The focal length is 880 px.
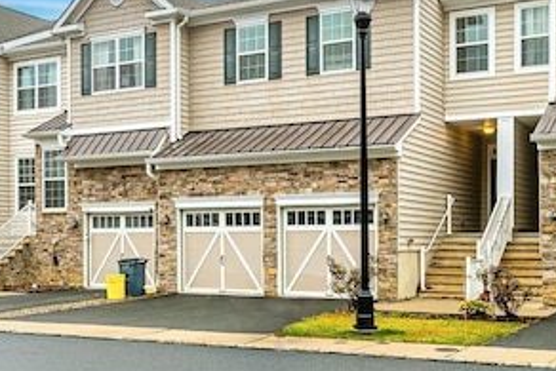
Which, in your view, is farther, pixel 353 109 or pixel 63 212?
pixel 63 212

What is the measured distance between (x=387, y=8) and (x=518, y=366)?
1220 centimetres

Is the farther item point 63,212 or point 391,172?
point 63,212

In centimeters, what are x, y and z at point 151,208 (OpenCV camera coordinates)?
(-354, 63, 2454)

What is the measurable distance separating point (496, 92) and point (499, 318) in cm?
778

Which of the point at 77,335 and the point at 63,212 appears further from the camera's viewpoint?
the point at 63,212

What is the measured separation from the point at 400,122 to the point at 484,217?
570cm

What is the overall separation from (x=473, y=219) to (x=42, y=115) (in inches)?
582

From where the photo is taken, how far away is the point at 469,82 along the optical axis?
22.9 m

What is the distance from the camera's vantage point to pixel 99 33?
26.0 metres

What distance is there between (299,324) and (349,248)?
4843mm

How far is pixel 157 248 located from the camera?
24324 millimetres

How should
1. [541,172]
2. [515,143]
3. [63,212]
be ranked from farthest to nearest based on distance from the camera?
[63,212] → [515,143] → [541,172]

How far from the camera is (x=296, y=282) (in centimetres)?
2199

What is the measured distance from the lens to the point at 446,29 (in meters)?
23.2

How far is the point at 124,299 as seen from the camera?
2252 cm

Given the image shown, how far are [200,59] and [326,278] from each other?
752 centimetres

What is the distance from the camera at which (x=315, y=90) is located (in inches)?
908

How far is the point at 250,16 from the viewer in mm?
24026

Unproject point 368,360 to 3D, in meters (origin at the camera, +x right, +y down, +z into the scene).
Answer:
(1.29, 2.50, 12.89)

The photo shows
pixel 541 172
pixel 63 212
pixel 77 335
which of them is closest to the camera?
pixel 77 335

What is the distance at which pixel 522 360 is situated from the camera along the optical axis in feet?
40.4

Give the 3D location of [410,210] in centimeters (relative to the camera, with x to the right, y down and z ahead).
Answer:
(315, 58, 2124)
